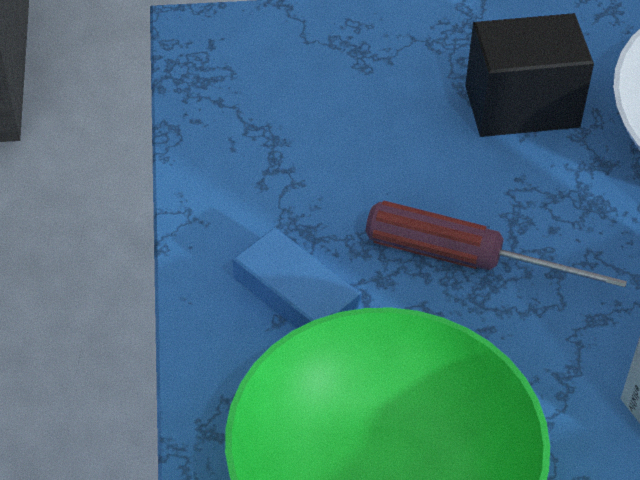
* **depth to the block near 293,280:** 0.73 meters
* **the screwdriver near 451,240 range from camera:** 0.74 meters
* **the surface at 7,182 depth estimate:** 2.06 meters
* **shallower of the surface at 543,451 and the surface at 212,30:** The surface at 543,451
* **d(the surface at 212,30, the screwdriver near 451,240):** 0.23 meters
